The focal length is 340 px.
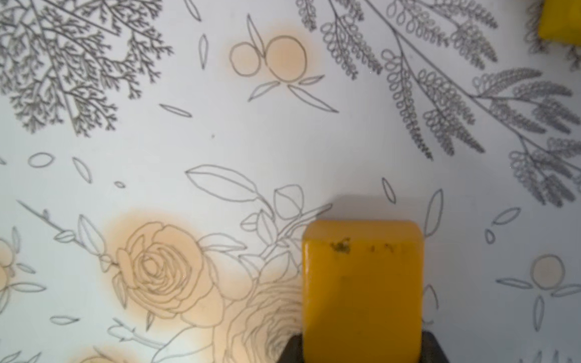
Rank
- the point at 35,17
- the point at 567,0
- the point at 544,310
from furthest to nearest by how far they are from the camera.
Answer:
the point at 35,17 → the point at 544,310 → the point at 567,0

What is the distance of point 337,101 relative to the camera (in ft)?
0.297

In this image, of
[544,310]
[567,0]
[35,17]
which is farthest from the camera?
[35,17]

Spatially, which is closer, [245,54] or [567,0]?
[567,0]

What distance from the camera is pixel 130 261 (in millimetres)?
112

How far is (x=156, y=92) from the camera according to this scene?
102mm

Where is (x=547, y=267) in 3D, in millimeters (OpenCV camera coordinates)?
(71, 23, 83)

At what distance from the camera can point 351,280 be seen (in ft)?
0.267

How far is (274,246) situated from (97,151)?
0.056 m

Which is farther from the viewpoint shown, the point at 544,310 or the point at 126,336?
the point at 126,336

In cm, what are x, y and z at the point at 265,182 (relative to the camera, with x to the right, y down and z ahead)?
(-0.6, 0.0, 9.9)

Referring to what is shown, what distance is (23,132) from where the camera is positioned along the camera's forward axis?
0.113 metres

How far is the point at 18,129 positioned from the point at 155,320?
6.4 cm

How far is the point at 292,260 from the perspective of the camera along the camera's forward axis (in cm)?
10.1

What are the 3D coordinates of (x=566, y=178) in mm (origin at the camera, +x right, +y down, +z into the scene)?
(74, 0, 79)

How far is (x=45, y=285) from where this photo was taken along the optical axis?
0.393 ft

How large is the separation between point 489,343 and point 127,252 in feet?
0.357

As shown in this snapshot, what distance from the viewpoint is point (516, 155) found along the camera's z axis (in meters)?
0.081

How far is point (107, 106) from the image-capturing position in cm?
10.6

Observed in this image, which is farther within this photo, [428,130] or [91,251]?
[91,251]

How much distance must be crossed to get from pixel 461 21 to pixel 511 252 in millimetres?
60

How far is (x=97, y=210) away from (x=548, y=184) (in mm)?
128

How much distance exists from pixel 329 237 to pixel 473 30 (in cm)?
6.2
